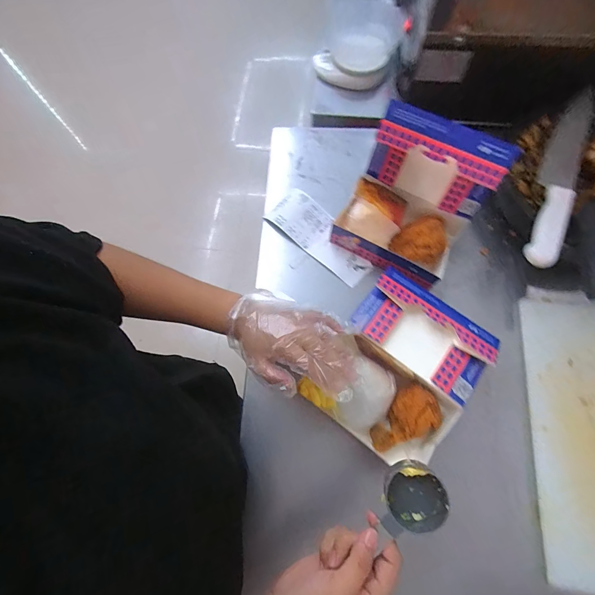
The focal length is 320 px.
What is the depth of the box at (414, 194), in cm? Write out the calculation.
Edges: (452, 121), (384, 269)
True span: about 23.6 cm
Apparent span = sqrt((452 - 384)^2 + (269 - 121)^2) = 163 px
Depth = focal length * true span / apparent span = 320 * 23.6 / 163 = 46.3 cm
